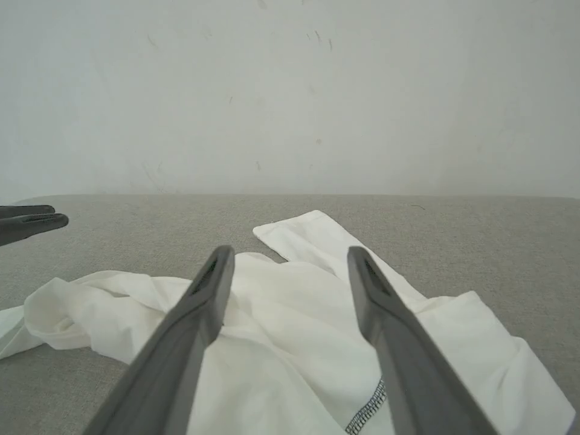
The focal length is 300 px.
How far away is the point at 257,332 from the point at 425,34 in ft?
1.50

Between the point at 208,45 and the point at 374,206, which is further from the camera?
the point at 208,45

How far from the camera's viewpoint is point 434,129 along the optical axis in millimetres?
496

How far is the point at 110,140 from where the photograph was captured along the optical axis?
638mm

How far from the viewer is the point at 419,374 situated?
0.207ft

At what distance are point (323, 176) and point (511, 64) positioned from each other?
1.110 feet

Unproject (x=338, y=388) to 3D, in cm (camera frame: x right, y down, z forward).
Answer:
(3.1, 11.2, 19.3)

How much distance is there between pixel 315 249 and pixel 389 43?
340mm

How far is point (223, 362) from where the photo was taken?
0.20 metres

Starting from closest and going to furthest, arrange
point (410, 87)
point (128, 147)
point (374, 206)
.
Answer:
point (374, 206), point (410, 87), point (128, 147)

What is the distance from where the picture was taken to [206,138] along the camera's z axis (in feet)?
1.93

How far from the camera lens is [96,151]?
26.14 inches

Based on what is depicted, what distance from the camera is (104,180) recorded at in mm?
711

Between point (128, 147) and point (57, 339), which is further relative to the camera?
point (128, 147)

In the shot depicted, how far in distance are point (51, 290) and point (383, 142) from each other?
498 millimetres

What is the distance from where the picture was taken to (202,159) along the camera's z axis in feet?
2.04

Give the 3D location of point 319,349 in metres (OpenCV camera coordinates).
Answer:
(0.019, 0.088, 0.198)

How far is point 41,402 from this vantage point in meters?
0.23

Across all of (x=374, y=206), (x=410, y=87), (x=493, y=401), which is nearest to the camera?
(x=493, y=401)

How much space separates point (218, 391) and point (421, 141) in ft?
1.60

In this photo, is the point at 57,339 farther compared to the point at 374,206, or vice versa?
the point at 374,206

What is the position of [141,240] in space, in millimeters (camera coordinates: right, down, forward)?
(-192, 30, 387)

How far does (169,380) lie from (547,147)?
24.88 inches
